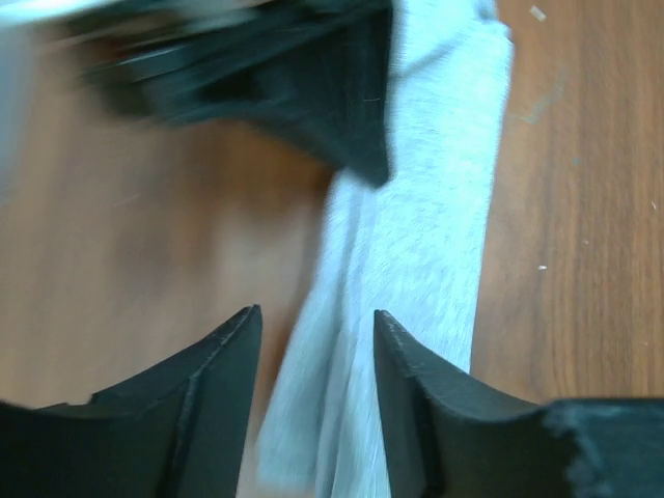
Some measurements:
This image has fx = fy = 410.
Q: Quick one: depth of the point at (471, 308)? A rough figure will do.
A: Close to 21 cm.
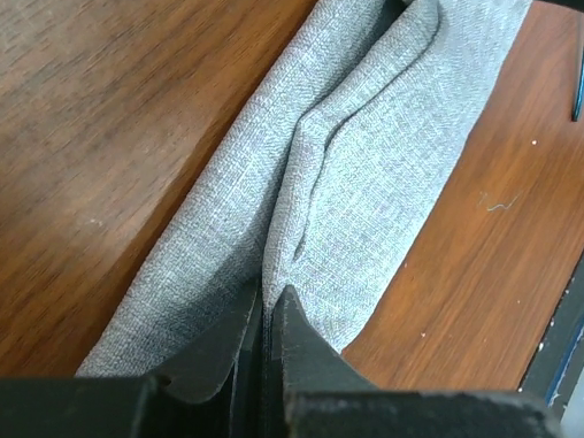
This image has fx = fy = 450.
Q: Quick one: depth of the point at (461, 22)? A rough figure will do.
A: Close to 18 cm.
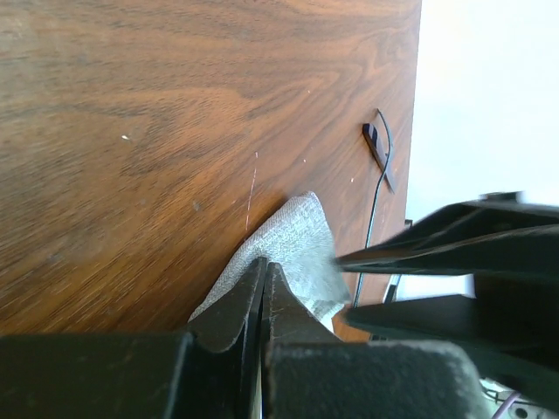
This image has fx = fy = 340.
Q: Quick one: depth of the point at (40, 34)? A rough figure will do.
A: Close to 7 cm.
